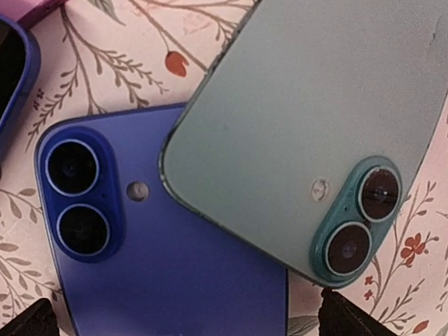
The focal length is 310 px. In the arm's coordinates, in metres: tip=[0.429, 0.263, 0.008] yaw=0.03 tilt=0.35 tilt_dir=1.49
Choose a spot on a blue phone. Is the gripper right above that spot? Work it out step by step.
Blue phone: pixel (171, 299)
Where the gripper would land: (188, 317)
Offset right in the image ~ -0.006 m
Offset up in the image ~ 0.011 m
Image right, in the arm's axes = (cos(yaw), sin(yaw)) = (cos(0.03), sin(0.03)) = (1.000, 0.030)
Image up, in the arm's axes = (-sin(yaw), cos(yaw)) = (-0.030, 1.000)
Move = offset right * image right + offset up * image up = -0.006 * (1.000, 0.030) + 0.011 * (-0.030, 1.000) = (-0.006, 0.011) m
New position = tip + move = (0.429, 0.263) + (-0.006, 0.011) = (0.423, 0.274) m
Distance to move = sqrt((-0.006)**2 + 0.011**2) = 0.013 m
Lined up (within 0.02 m)? 0.013 < 0.02, so yes
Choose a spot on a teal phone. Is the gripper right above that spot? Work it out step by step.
Teal phone: pixel (297, 146)
Where the gripper would land: (188, 317)
Offset right in the image ~ 0.029 m
Offset up in the image ~ 0.056 m
Image right, in the arm's axes = (cos(yaw), sin(yaw)) = (cos(0.03), sin(0.03)) = (1.000, 0.030)
Image up, in the arm's axes = (-sin(yaw), cos(yaw)) = (-0.030, 1.000)
Move = offset right * image right + offset up * image up = 0.029 * (1.000, 0.030) + 0.056 * (-0.030, 1.000) = (0.027, 0.057) m
New position = tip + move = (0.429, 0.263) + (0.027, 0.057) = (0.456, 0.320) m
Distance to move = sqrt(0.027**2 + 0.057**2) = 0.063 m
Lined up (within 0.02 m)? 0.063 >= 0.02, so no
